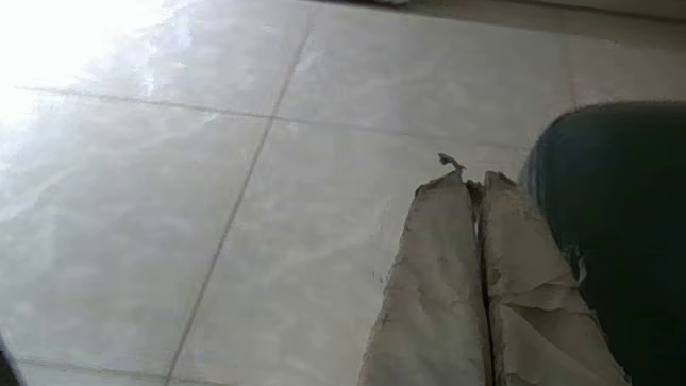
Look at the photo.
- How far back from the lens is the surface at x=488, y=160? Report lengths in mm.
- Looks like 1284mm.
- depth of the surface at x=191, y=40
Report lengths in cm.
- Roughly 156.3cm from the viewpoint.
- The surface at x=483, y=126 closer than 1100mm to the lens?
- No.
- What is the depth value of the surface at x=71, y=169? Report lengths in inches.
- Maybe 47.9in.
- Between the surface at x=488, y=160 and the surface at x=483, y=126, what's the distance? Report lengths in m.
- About 0.104m.
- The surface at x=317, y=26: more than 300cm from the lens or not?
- No.
